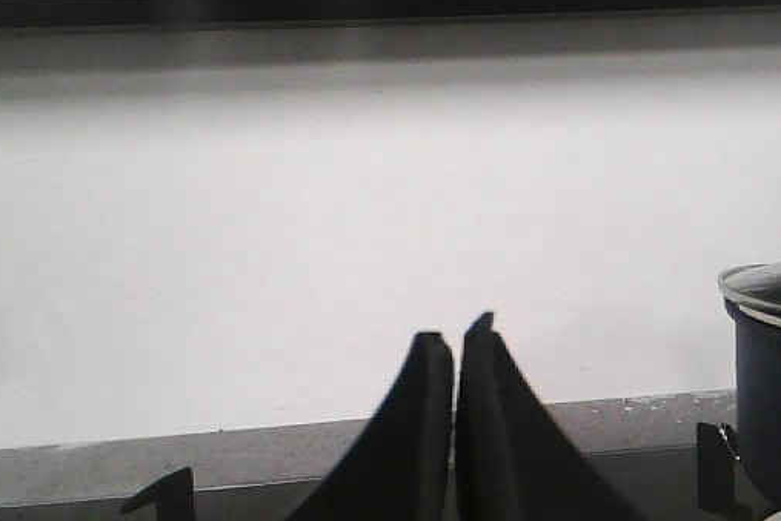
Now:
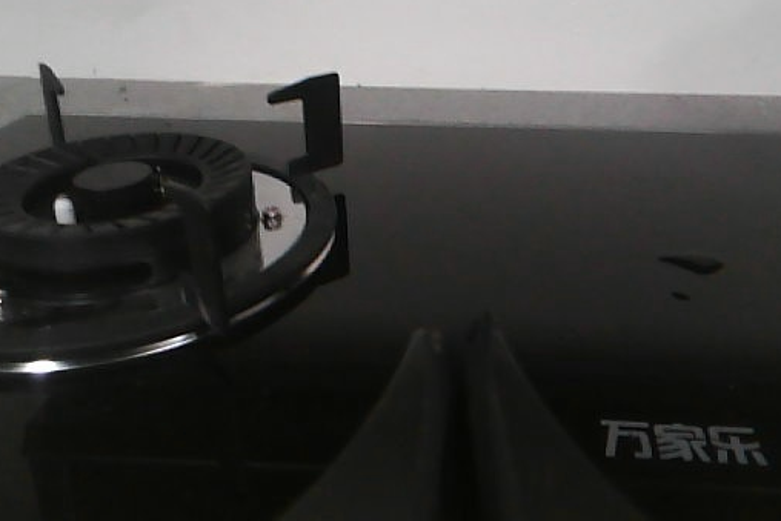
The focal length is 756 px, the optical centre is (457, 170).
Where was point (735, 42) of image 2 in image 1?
[563, 355]
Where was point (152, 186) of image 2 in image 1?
out of view
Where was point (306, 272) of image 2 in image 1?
out of view
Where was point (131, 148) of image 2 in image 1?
out of view
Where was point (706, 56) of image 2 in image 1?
[541, 369]
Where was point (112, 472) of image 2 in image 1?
out of view
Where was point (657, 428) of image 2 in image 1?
out of view
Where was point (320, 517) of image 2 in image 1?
on the gripper
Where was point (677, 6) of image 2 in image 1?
[509, 329]
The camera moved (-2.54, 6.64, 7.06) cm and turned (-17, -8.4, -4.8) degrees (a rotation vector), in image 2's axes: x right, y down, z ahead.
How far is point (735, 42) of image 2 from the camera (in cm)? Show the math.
Same point in image 1: (563, 355)
Lens distortion: small
Without the rotation = (563, 355) rotated by (17, 8.4, 4.8) degrees = (668, 142)
Shift in y = 142 - 42 = 100 px
Pixels from centre = 142 - 170 = -28 px
Depth = (focal length * move down - pixels from centre * move ahead) / shift = (756 * 6.64 - (-28) * 7.06) / 100 = (5019.84 - (-197.68)) / 100 = 5217.52 / 100 = 52.2 cm
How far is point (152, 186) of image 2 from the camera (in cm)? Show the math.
Same point in image 1: out of view, so can't triangulate
Estimated depth ≈ 30.5 cm
